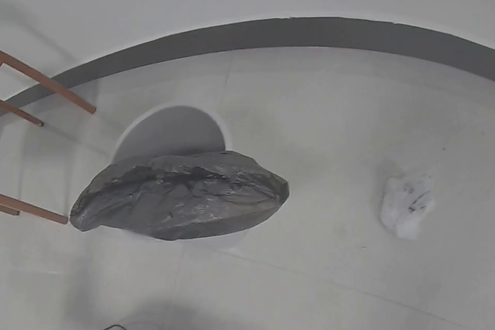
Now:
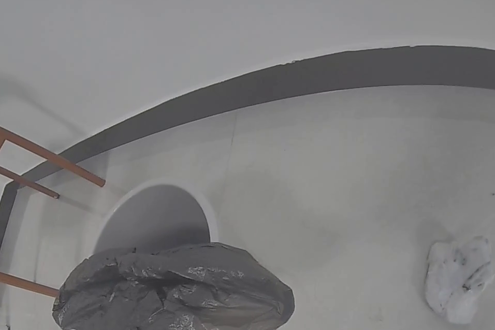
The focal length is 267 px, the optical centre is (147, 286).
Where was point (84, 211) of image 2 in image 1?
[68, 139]
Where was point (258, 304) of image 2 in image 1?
[261, 194]
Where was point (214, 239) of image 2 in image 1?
[228, 148]
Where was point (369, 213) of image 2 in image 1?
[339, 150]
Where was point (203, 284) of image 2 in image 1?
[222, 178]
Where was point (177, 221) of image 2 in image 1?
[186, 140]
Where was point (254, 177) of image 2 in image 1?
[244, 112]
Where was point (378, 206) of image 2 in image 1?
[347, 145]
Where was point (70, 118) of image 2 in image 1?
[64, 46]
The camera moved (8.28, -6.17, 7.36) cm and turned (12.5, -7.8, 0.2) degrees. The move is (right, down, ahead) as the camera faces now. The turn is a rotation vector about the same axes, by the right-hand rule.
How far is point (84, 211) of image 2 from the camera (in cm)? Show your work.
Same point in image 1: (68, 139)
Lens distortion: too large to triangulate
Estimated depth ≈ 93.3 cm
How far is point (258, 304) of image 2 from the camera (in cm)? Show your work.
Same point in image 1: (261, 194)
Lens distortion: too large to triangulate
Estimated depth ≈ 21.3 cm
